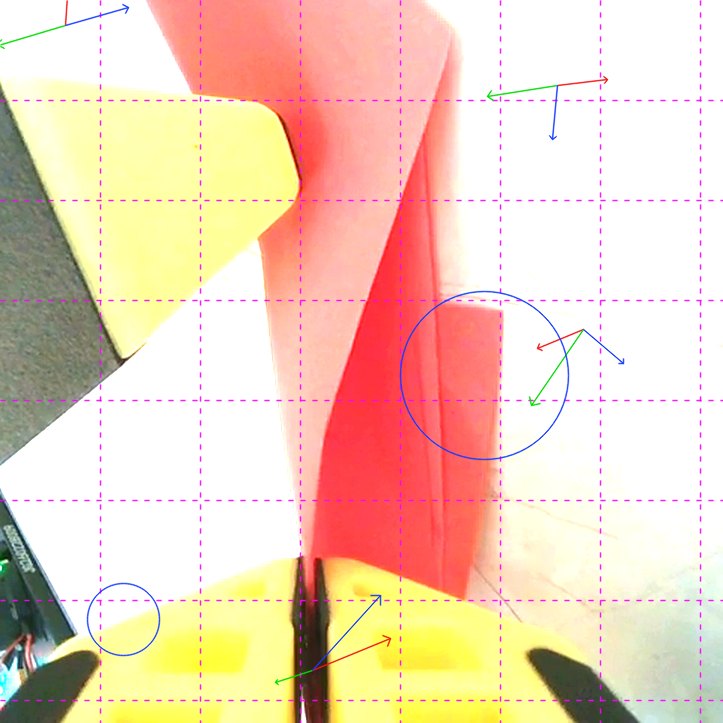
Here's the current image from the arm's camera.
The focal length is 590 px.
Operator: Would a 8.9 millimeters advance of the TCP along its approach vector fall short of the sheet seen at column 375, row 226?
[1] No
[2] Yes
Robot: 2
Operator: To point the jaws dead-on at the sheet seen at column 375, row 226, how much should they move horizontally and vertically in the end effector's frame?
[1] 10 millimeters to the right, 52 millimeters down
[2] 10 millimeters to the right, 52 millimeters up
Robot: 2
